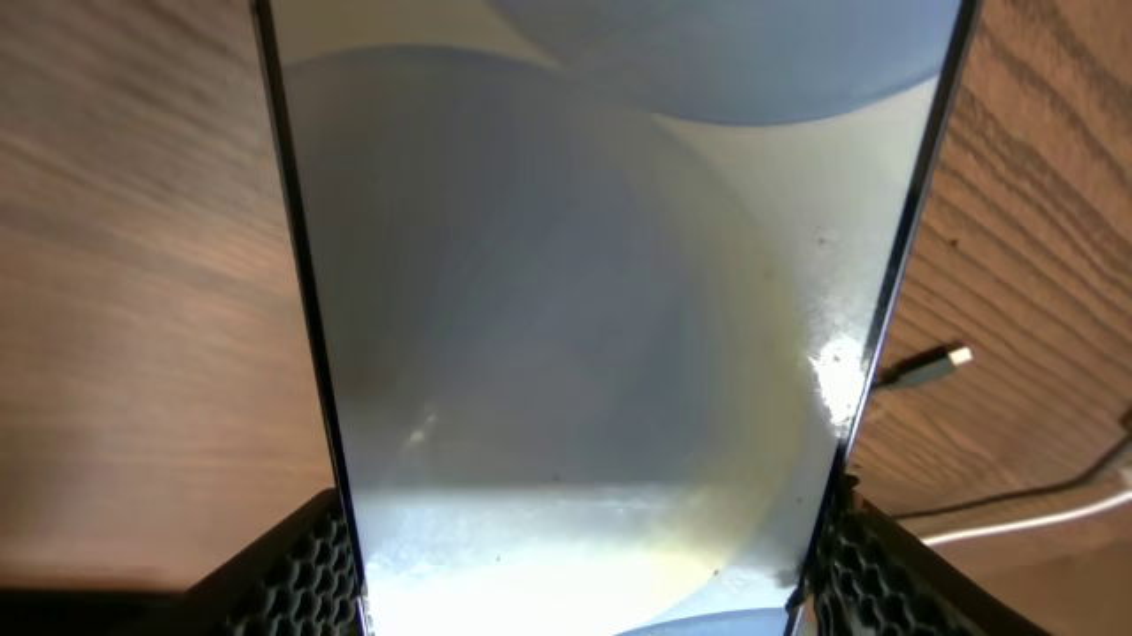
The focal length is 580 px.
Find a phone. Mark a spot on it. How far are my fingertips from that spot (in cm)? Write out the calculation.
Where the fingertips would meet: at (562, 522), depth ≈ 9.5 cm
Phone: at (607, 182), depth ≈ 6.4 cm
Forward = object depth - fingertip depth = 6.4 - 9.5 = -3.1 cm
Right of the fingertips ≈ 0.5 cm
Down from the fingertips ≈ -4.9 cm
Distance = sqrt(forward^2 + right^2 + down^2) = sqrt((-3.1)^2 + 0.5^2 + (-4.9)^2) = 5.8 cm
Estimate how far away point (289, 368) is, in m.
0.178
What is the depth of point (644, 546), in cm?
8.6
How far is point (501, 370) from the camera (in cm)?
7.4
